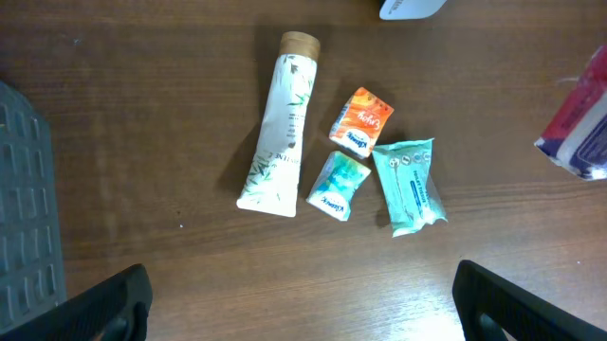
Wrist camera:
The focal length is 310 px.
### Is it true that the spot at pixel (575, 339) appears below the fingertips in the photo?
Yes.

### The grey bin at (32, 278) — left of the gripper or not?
Yes

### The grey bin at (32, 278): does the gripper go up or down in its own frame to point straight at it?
To aim directly at the grey bin at (32, 278), the end effector must shift, in its own frame, down.

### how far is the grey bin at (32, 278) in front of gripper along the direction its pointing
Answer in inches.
It's 4.9 inches.

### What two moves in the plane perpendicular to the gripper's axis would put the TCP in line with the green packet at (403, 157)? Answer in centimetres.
You'd move 12.4 centimetres to the right and 8.2 centimetres down.

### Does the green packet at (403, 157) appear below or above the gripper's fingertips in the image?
The green packet at (403, 157) appears above the gripper's fingertips in the image.

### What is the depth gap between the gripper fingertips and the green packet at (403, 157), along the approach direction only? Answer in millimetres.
About 284 millimetres, forward only.

